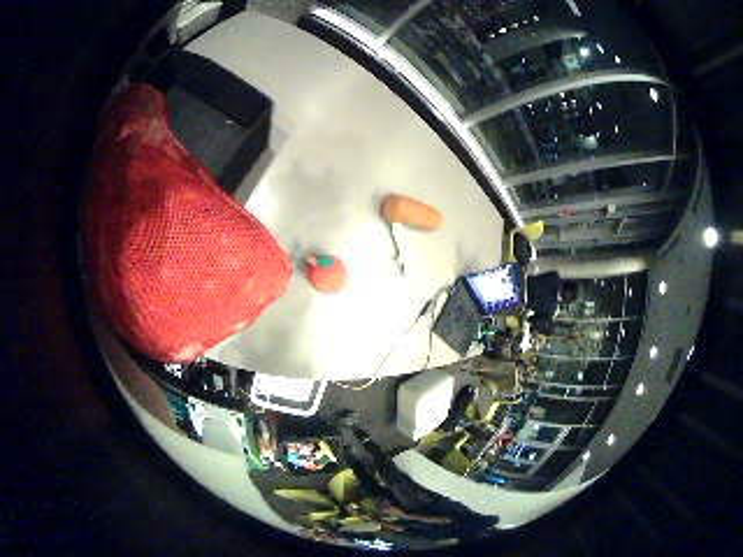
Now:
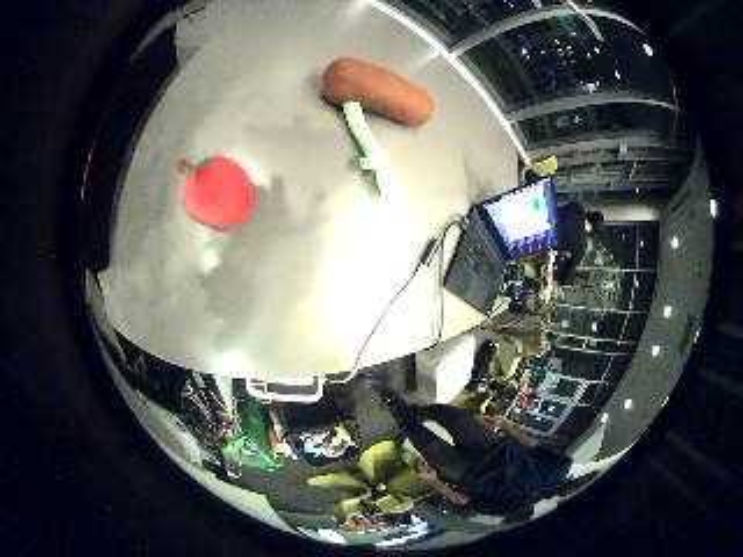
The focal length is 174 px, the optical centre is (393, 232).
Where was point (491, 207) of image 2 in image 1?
[471, 280]
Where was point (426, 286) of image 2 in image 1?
[422, 329]
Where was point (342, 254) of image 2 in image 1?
[381, 308]
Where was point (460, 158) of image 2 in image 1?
[455, 245]
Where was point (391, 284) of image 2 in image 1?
[403, 326]
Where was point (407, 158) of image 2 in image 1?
[421, 251]
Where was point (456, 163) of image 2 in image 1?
[451, 249]
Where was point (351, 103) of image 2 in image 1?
[397, 223]
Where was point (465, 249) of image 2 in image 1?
[450, 307]
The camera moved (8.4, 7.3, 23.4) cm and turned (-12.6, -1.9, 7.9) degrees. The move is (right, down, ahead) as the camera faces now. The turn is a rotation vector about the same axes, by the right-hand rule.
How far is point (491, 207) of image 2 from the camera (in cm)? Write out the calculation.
Match in image 1: (471, 280)
Lens distortion: too large to triangulate
Depth by eye ~ 45.8 cm
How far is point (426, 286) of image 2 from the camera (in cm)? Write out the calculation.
Match in image 1: (422, 329)
Lens distortion: too large to triangulate
Depth by eye ~ 37.5 cm
